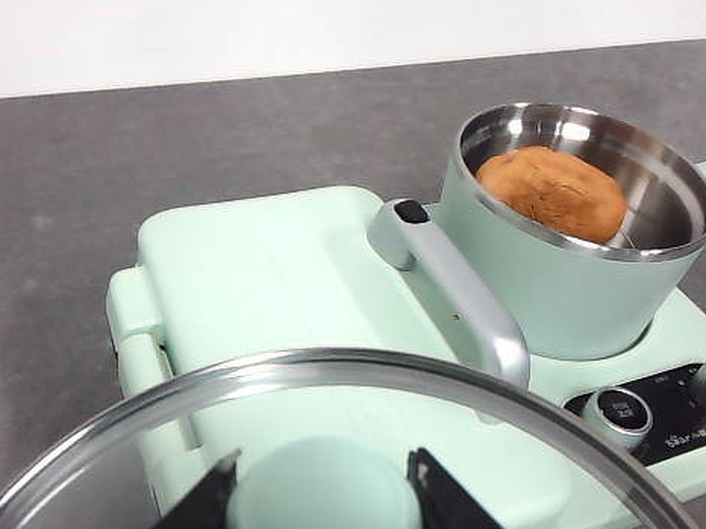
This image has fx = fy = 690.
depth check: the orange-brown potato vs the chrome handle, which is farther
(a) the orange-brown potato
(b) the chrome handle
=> (a) the orange-brown potato
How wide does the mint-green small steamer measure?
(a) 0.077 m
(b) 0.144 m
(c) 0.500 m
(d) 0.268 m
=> (b) 0.144 m
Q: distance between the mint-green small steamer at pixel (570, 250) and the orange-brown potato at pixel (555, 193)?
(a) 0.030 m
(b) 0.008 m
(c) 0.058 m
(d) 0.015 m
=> (c) 0.058 m
